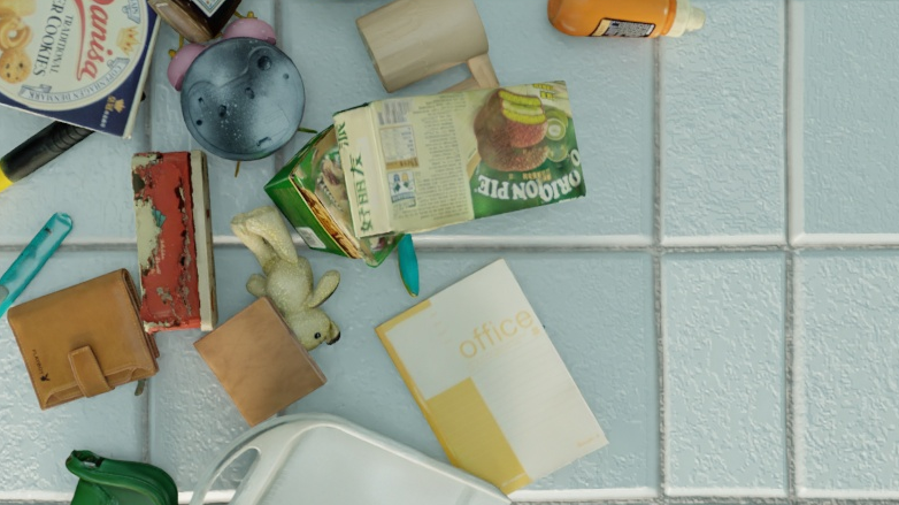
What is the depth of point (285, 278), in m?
0.957
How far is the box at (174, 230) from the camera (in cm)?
99.2
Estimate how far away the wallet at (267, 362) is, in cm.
99.5
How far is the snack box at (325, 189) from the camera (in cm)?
96.5
